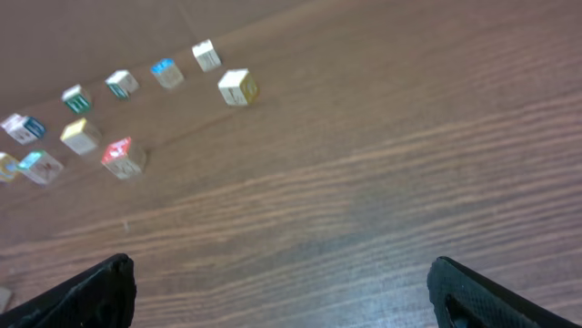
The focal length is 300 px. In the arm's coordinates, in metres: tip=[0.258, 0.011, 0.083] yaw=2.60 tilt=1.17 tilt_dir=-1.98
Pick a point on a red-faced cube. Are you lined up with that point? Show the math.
Red-faced cube: pixel (124, 156)
Spot straight below the gripper: below the picture
Error right in the picture: about -0.203 m
Error up in the picture: about 0.170 m
Picture right, in the arm's axes = (cos(yaw), sin(yaw)) = (cos(2.60), sin(2.60)) = (-0.857, 0.516)
Picture up, in the arm's axes = (-sin(yaw), cos(yaw)) = (-0.516, -0.857)
Move = error right * picture right + error up * picture up = -0.203 * (-0.857, 0.516) + 0.170 * (-0.516, -0.857) = (0.086, -0.250) m
Goal = tip + move = (0.258, 0.011) + (0.086, -0.250) = (0.344, -0.239) m
Length of the move = sqrt(0.086^2 + (-0.250)^2) = 0.264 m
Lined up (within 0.02 m)? 0.264 >= 0.02, so no
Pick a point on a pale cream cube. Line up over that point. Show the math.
Pale cream cube: pixel (206, 57)
Spot straight below the gripper: below the picture
Error right in the picture: about -0.153 m
Error up in the picture: about 0.361 m
Picture right, in the arm's axes = (cos(yaw), sin(yaw)) = (cos(2.60), sin(2.60)) = (-0.857, 0.516)
Picture up, in the arm's axes = (-sin(yaw), cos(yaw)) = (-0.516, -0.857)
Move = error right * picture right + error up * picture up = -0.153 * (-0.857, 0.516) + 0.361 * (-0.516, -0.857) = (-0.055, -0.388) m
Goal = tip + move = (0.258, 0.011) + (-0.055, -0.388) = (0.203, -0.377) m
Length of the move = sqrt((-0.055)^2 + (-0.388)^2) = 0.392 m
Lined up before moving (within 0.02 m)? 0.392 >= 0.02, so no
